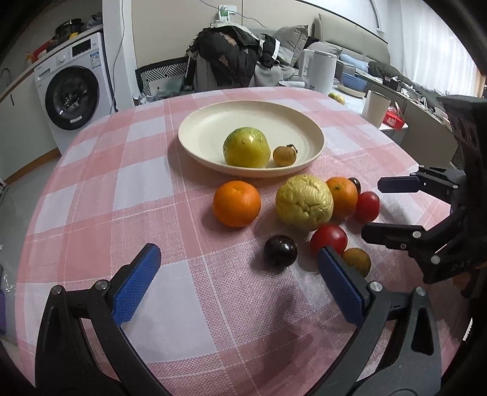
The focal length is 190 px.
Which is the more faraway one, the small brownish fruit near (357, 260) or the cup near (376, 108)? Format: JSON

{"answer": "cup"}

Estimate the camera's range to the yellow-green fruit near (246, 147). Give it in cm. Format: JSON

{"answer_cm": 18.8}

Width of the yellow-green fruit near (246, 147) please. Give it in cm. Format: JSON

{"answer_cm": 5.1}

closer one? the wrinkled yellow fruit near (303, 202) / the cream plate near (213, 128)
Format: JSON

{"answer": "wrinkled yellow fruit"}

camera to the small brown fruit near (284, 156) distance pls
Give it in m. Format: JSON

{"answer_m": 0.216}

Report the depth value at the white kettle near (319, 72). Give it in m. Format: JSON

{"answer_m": 0.752}

